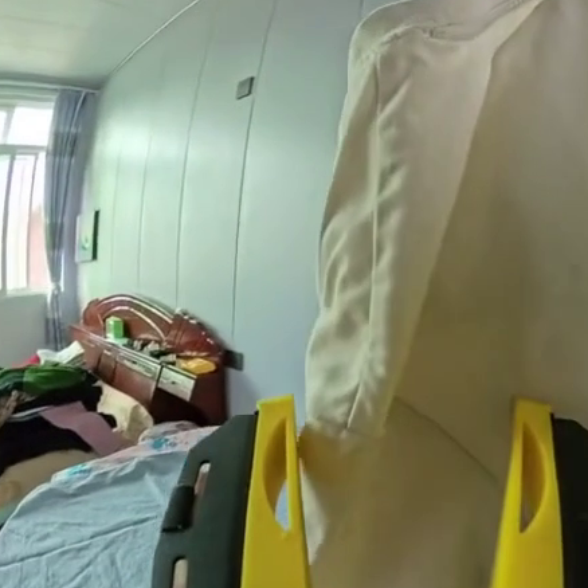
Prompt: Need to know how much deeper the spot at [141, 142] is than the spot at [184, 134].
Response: Looks like 1.6 ft.

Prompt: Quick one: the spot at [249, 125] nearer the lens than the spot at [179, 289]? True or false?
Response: True

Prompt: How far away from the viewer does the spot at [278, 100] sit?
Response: About 6.9 ft.

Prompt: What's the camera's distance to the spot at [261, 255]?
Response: Roughly 7.0 ft from the viewpoint.

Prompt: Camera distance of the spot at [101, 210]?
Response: Depth: 12.5 ft.

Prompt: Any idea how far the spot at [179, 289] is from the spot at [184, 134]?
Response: About 3.7 ft, straight-line.

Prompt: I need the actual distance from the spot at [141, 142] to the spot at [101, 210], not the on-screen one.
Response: approx 3.1 ft

